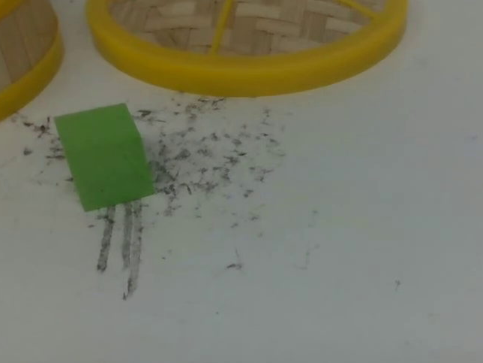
Between the woven lid at (286, 20) and the basket at (209, 41), what's the distance, in millimeters? No need to be exact.
Answer:
51
How wide does the green cube measure, in millimeters? No need to be exact.
Answer:
35
I'd like the distance from the camera to the green cube. Use millimeters. No need to be exact.
Answer:
319
